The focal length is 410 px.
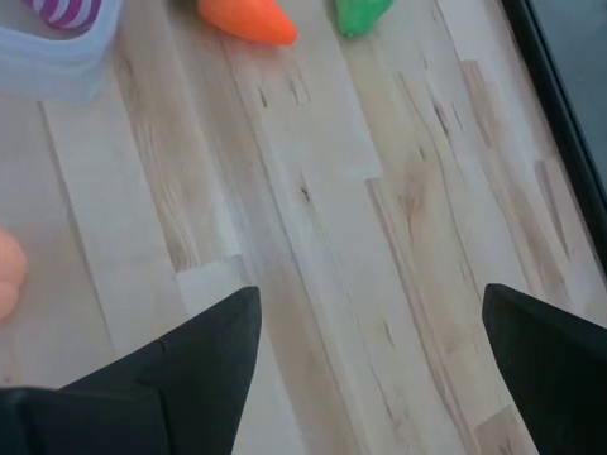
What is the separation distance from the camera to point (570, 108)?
41.5 cm

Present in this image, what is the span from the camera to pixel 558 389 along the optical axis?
7.2cm

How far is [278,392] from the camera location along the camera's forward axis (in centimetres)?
26.7

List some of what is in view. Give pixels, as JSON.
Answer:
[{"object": "orange carrot", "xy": [251, 15]}]

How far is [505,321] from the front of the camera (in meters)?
0.091

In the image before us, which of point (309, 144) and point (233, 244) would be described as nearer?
point (233, 244)

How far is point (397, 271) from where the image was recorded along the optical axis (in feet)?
1.044

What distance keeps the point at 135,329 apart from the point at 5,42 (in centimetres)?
15.5

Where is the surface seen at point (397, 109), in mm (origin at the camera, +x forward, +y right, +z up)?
(352, 82, 103)

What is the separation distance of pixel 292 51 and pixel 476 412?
0.323 meters

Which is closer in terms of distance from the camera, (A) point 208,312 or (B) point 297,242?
(A) point 208,312

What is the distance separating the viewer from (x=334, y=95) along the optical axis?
33.2 cm

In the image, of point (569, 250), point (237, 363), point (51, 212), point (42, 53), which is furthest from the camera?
point (569, 250)

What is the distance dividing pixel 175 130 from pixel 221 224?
0.070m

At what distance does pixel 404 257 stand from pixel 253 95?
169 mm

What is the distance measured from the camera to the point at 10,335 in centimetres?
22.7

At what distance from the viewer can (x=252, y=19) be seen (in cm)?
28.9

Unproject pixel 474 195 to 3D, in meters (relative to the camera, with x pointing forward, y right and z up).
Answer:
(0.364, 0.156, 0.030)
